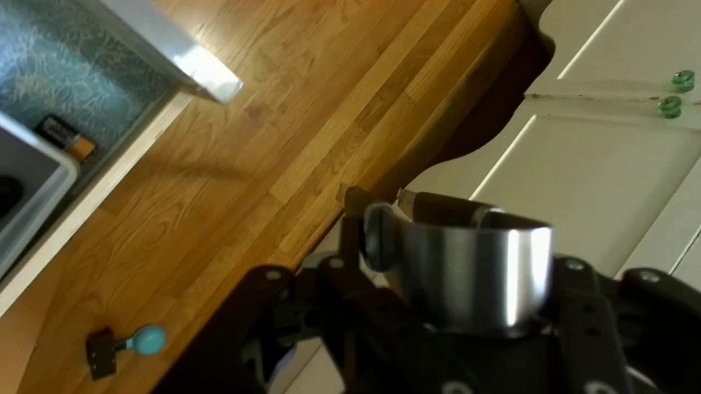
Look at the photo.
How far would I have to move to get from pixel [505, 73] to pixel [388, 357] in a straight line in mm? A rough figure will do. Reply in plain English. The segment joining pixel [505, 73] and pixel [388, 357] has a length of 1431 mm.
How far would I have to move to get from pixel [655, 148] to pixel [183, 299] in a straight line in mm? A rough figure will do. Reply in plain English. The segment joining pixel [655, 148] and pixel [183, 299] has a length of 1098 mm.
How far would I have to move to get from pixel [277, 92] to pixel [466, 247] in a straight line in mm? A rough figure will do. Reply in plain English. The segment joining pixel [277, 92] and pixel [466, 247] has a length of 935 mm.
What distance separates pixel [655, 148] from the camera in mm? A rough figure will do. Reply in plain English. By my estimate, pixel [655, 148] is 766 mm from the camera.
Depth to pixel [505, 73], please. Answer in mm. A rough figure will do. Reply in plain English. The camera sees pixel [505, 73] at a depth of 1342 mm.
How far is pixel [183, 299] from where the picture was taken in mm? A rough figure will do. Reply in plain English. The depth of pixel [183, 299] is 1022 mm.
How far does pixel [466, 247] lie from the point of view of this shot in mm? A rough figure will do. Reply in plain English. The depth at pixel [466, 247] is 102 mm.
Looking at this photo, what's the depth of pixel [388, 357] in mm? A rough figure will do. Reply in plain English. The estimated depth of pixel [388, 357] from the camera is 80 mm.
